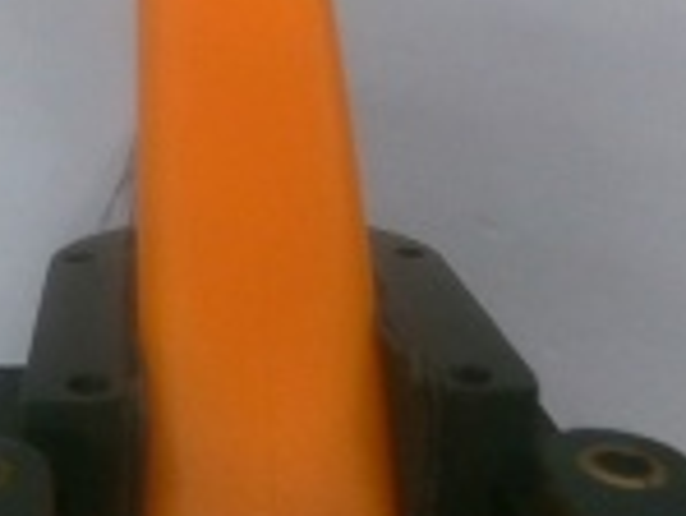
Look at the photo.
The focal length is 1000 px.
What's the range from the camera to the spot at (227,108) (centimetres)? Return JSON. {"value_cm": 7.7}
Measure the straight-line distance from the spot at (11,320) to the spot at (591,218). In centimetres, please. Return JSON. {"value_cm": 9.9}
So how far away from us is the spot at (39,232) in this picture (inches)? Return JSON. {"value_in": 6.5}
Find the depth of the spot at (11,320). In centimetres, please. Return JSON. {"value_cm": 15.8}
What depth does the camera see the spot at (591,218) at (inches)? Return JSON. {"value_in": 7.1}
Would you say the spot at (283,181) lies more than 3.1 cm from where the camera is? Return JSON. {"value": true}
